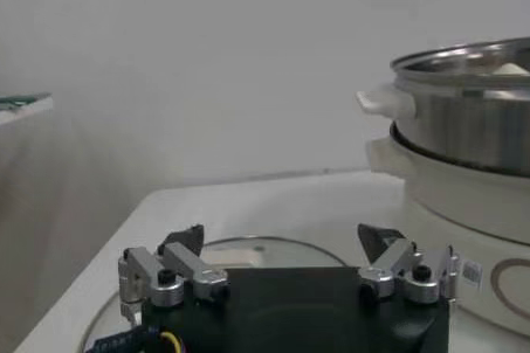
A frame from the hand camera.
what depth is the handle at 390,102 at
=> 34.8 cm.
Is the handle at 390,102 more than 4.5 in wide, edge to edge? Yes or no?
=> No.
